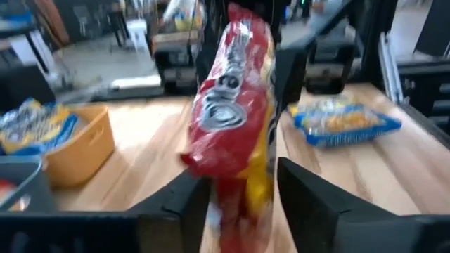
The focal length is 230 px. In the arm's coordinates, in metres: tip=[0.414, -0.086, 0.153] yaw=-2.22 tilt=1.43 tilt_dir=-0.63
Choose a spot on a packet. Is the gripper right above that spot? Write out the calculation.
Packet: at (232, 120)
Spot straight below the gripper: (247, 168)
Offset right in the picture ≈ -0.004 m
Offset up in the picture ≈ -0.021 m (measured parallel to the ground, though from here the point appears above the landing spot)
Picture right, in the arm's axes = (cos(yaw), sin(yaw)) = (cos(-2.22), sin(-2.22)) = (-0.605, -0.797)
Picture up, in the arm's axes = (-sin(yaw), cos(yaw)) = (0.797, -0.605)
Move = offset right × picture right + offset up × picture up = -0.004 × (-0.605, -0.797) + (-0.021) × (0.797, -0.605) = (-0.014, 0.016) m
Target = tip + move = (0.414, -0.086) + (-0.014, 0.016) = (0.400, -0.070) m
Length of the move = √((-0.014)² + 0.016²) = 0.021 m
Lined up (within 0.02 m)? 0.021 ≥ 0.02, so no
